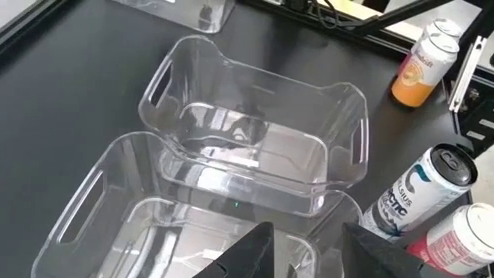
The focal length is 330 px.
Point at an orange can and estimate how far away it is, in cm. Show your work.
Pixel: (431, 61)
Opposite edges: (411, 58), (440, 80)
Apparent span = √((440 - 411)² + (80 - 58)²) = 36 px
Physical span ≈ 6.5 cm
Depth = focal length · physical span / apparent span = 330 · 6.5 / 36 = 59.6 cm
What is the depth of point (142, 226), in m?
0.362
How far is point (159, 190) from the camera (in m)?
0.384
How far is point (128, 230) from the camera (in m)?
0.356
